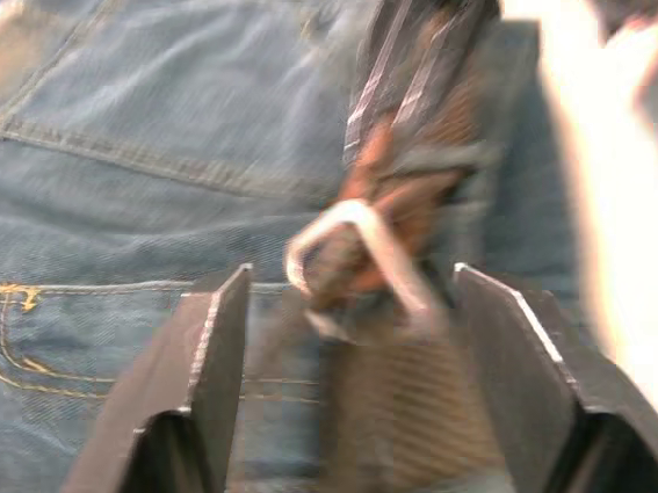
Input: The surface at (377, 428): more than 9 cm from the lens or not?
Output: Yes
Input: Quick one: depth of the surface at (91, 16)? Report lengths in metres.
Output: Looks like 0.260 m.
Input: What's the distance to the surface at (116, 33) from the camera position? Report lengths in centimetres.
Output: I'd say 25.3 cm.
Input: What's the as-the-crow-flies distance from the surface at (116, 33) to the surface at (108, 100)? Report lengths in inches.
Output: The distance is about 2.2 in.
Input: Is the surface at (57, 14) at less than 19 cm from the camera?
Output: No
